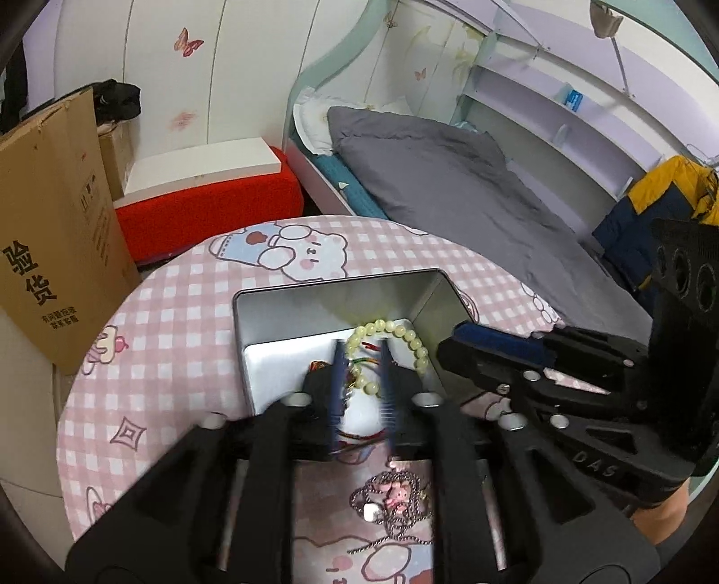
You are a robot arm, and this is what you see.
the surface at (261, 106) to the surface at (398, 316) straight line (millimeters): 1221
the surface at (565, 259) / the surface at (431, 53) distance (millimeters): 1284
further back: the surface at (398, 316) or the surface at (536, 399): surface at (398, 316)
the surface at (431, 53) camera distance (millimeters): 1150
